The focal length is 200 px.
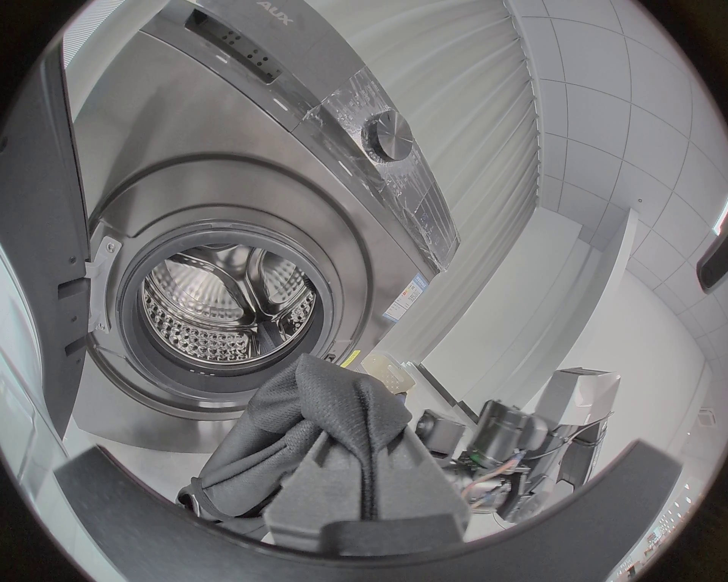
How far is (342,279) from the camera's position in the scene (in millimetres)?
292

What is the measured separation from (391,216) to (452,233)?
0.567 feet

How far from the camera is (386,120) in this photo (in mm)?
169

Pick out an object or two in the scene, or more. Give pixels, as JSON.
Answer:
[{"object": "cloth", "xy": [319, 408]}]

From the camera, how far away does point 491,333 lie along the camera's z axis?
6.652 feet

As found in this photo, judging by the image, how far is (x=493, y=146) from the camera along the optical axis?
991 millimetres

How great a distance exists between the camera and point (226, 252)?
0.413 m

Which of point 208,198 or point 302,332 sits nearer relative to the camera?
point 208,198

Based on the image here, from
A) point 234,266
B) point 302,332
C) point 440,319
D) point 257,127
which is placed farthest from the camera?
point 440,319

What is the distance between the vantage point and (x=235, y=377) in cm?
33.0

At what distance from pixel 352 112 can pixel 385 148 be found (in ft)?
0.167

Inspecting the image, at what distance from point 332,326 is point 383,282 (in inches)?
4.43

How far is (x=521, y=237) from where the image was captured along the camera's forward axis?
2.090m

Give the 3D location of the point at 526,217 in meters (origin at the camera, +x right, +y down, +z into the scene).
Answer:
(2.079, -0.931, 1.985)

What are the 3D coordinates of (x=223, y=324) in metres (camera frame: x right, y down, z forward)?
(-0.406, 0.100, 0.492)

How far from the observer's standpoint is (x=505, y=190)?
52.93 inches

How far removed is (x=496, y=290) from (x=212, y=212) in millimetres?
2637

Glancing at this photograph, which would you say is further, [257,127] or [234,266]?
[234,266]
